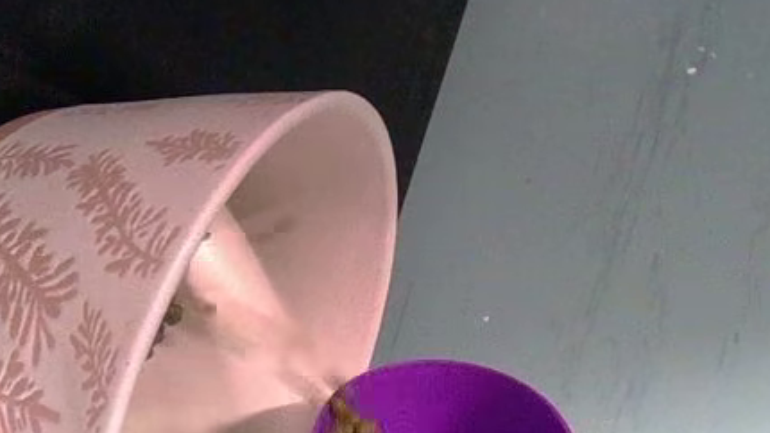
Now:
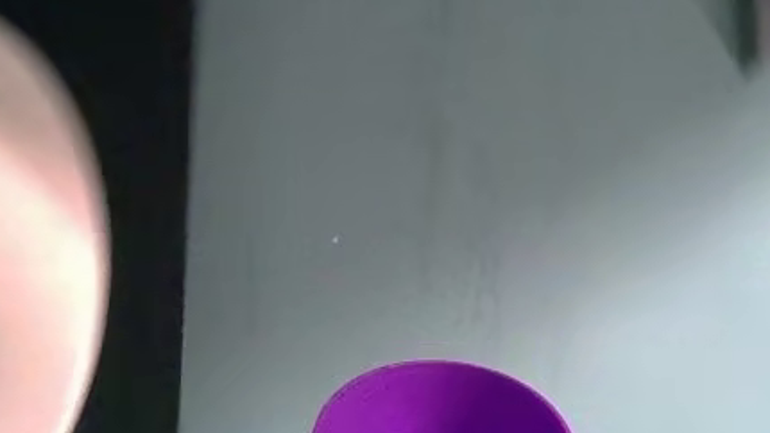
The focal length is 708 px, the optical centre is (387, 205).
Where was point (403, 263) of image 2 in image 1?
[549, 362]
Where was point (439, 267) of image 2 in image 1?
[585, 377]
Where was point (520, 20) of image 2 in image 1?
[733, 152]
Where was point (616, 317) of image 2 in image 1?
out of view
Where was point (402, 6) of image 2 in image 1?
[613, 108]
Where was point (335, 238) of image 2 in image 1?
[487, 317]
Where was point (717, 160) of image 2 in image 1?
out of view
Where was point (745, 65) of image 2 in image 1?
out of view
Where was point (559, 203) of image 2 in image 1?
[729, 349]
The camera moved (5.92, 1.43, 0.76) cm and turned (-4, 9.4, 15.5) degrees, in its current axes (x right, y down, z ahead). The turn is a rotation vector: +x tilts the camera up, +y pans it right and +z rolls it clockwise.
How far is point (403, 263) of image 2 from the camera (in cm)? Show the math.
Same point in image 1: (549, 362)
Lens distortion: small
With the camera's turn undone = (549, 362) rotated by (4, -9.4, -15.5) degrees = (458, 276)
Parallax in x = 458 - 403 = 55 px
Pixels from centre = 458 - 387 = 71 px
Depth = (focal length · move right - pixels from centre · move ahead) / parallax = (708 · 5.92 - 71 · 0.76) / 55 = (4191.36 - 53.96) / 55 = 4137.4 / 55 = 75.2 cm
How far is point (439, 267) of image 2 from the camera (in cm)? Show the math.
Same point in image 1: (585, 377)
Lens distortion: small
With the camera's turn undone = (585, 377) rotated by (4, -9.4, -15.5) degrees = (494, 280)
Parallax in x = 494 - 439 = 55 px
Pixels from centre = 494 - 387 = 107 px
Depth = (focal length · move right - pixels from centre · move ahead) / parallax = (708 · 5.92 - 107 · 0.76) / 55 = (4191.36 - 81.32) / 55 = 4110.04 / 55 = 74.7 cm
